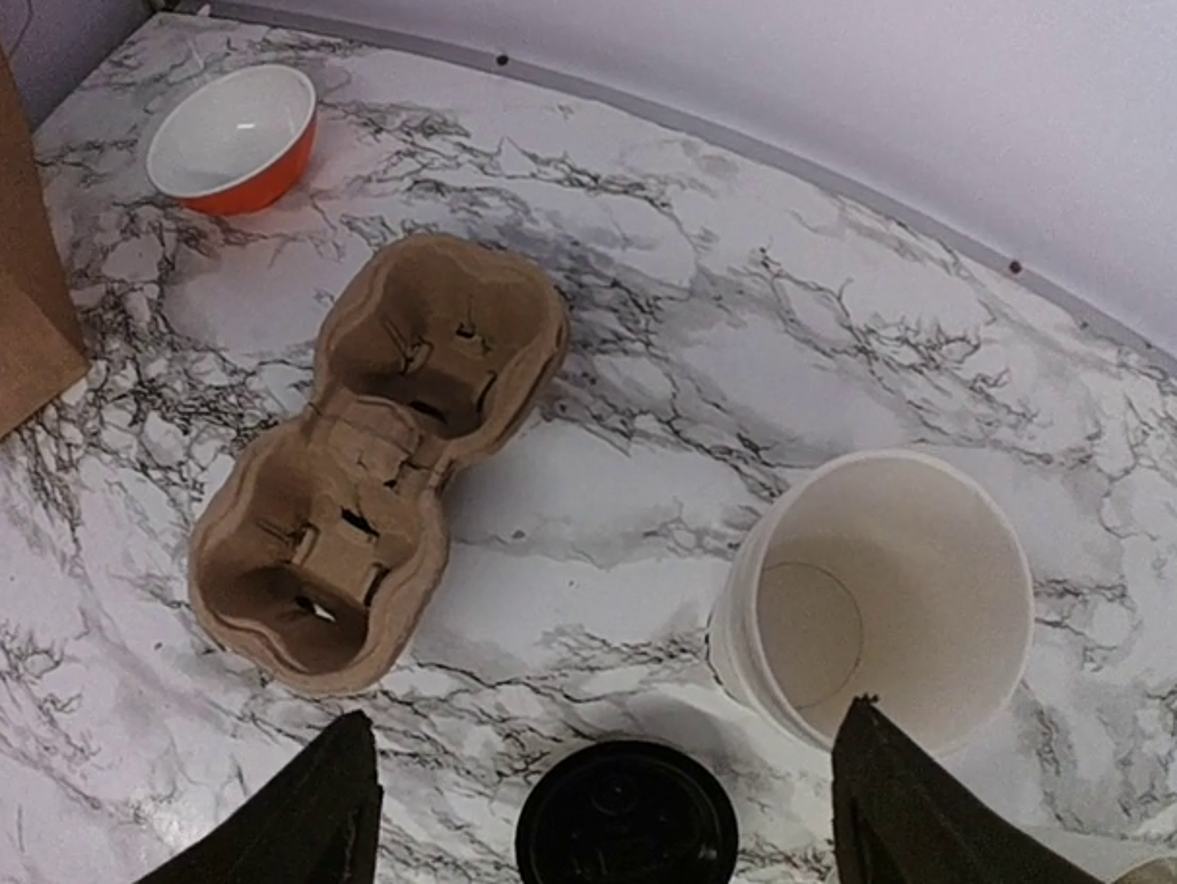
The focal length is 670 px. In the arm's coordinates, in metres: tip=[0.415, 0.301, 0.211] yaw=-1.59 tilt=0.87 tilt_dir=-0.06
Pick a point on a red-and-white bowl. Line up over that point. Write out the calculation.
Red-and-white bowl: pixel (234, 146)
Going straight down, the gripper lands at: (583, 713)
Gap right in the picture ≈ -0.235 m
Gap up in the picture ≈ 0.333 m
Picture right, in the arm's axes = (cos(yaw), sin(yaw)) = (cos(-1.59), sin(-1.59)) = (-0.019, -1.000)
Picture up, in the arm's axes = (-sin(yaw), cos(yaw)) = (1.000, -0.019)
Move = gap right × picture right + gap up × picture up = -0.235 × (-0.019, -1.000) + 0.333 × (1.000, -0.019) = (0.337, 0.229) m
Goal = tip + move = (0.415, 0.301) + (0.337, 0.229) = (0.752, 0.530) m
Distance to move = √(0.337² + 0.229²) = 0.407 m
Lined up to begin with (within 0.02 m)? 0.407 ≥ 0.02, so no
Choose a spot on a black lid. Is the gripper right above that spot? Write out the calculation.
Black lid: pixel (626, 811)
Going straight down, the gripper lands at: (583, 713)
Gap right in the picture ≈ 0.018 m
Gap up in the picture ≈ -0.044 m
Picture right, in the arm's axes = (cos(yaw), sin(yaw)) = (cos(-1.59), sin(-1.59)) = (-0.019, -1.000)
Picture up, in the arm's axes = (-sin(yaw), cos(yaw)) = (1.000, -0.019)
Move = gap right × picture right + gap up × picture up = 0.018 × (-0.019, -1.000) + (-0.044) × (1.000, -0.019) = (-0.044, -0.017) m
Goal = tip + move = (0.415, 0.301) + (-0.044, -0.017) = (0.371, 0.284) m
Distance to move = √((-0.044)² + (-0.017)²) = 0.047 m
Lined up (within 0.02 m)? 0.047 ≥ 0.02, so no
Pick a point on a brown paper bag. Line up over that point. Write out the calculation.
Brown paper bag: pixel (39, 350)
Going straight down, the gripper lands at: (583, 713)
Gap right in the picture ≈ -0.320 m
Gap up in the picture ≈ 0.168 m
Picture right, in the arm's axes = (cos(yaw), sin(yaw)) = (cos(-1.59), sin(-1.59)) = (-0.019, -1.000)
Picture up, in the arm's axes = (-sin(yaw), cos(yaw)) = (1.000, -0.019)
Move = gap right × picture right + gap up × picture up = -0.320 × (-0.019, -1.000) + 0.168 × (1.000, -0.019) = (0.174, 0.317) m
Goal = tip + move = (0.415, 0.301) + (0.174, 0.317) = (0.589, 0.618) m
Distance to move = √(0.174² + 0.317²) = 0.362 m
Lined up to begin with (within 0.02 m)? 0.362 ≥ 0.02, so no
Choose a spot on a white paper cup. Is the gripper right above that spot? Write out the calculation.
White paper cup: pixel (880, 581)
Going straight down, the gripper lands at: (583, 713)
Gap right in the picture ≈ 0.111 m
Gap up in the picture ≈ 0.043 m
Picture right, in the arm's axes = (cos(yaw), sin(yaw)) = (cos(-1.59), sin(-1.59)) = (-0.019, -1.000)
Picture up, in the arm's axes = (-sin(yaw), cos(yaw)) = (1.000, -0.019)
Move = gap right × picture right + gap up × picture up = 0.111 × (-0.019, -1.000) + 0.043 × (1.000, -0.019) = (0.041, -0.112) m
Goal = tip + move = (0.415, 0.301) + (0.041, -0.112) = (0.456, 0.189) m
Distance to move = √(0.041² + (-0.112)²) = 0.119 m
Lined up (within 0.02 m)? 0.119 ≥ 0.02, so no
